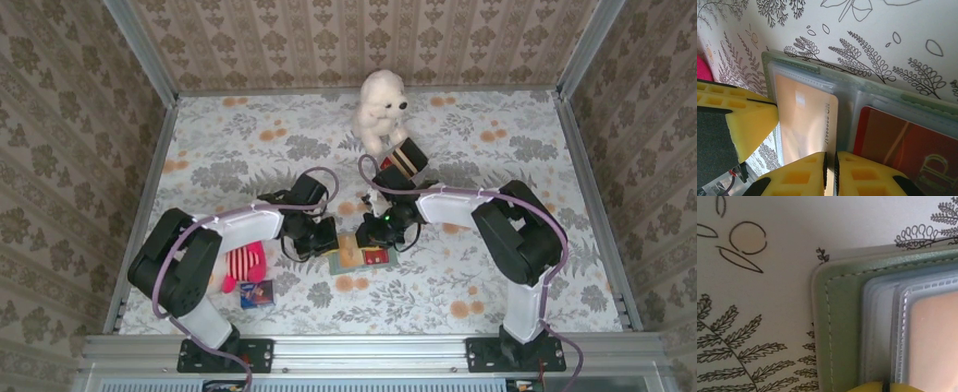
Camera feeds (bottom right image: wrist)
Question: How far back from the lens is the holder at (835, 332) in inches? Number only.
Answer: 3

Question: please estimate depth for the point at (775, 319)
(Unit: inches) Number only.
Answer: 3

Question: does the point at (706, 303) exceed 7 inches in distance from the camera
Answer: No

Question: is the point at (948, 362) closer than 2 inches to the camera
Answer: No

